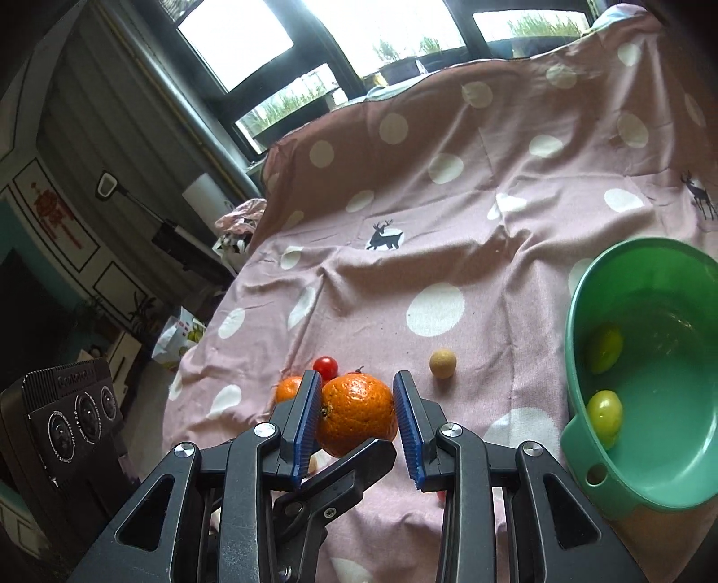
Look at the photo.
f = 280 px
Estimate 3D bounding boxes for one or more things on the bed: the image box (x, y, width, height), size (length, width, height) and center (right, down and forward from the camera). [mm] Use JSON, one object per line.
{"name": "small tan ball", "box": [429, 348, 28, 31], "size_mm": [24, 22, 23], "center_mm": [79, 67, 239]}

